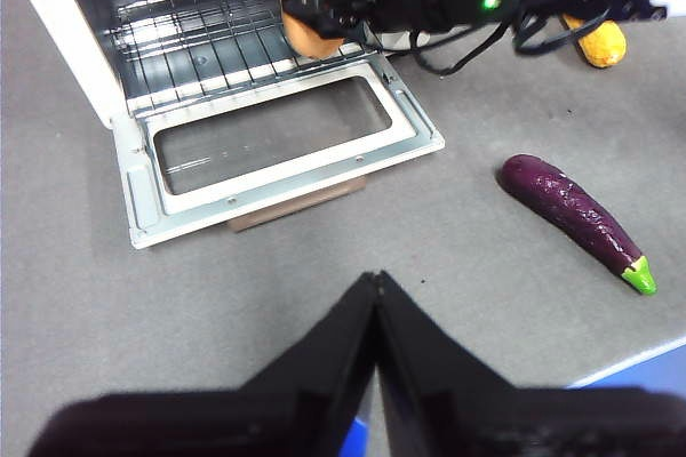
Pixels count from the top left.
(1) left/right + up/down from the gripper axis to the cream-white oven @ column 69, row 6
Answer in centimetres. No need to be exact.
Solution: 24 cm left, 6 cm up
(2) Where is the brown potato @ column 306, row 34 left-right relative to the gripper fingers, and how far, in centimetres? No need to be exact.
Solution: 7 cm left
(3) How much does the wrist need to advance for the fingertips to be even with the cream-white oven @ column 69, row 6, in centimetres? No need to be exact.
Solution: about 33 cm
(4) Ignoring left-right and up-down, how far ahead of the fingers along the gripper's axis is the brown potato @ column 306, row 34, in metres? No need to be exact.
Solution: about 0.41 m
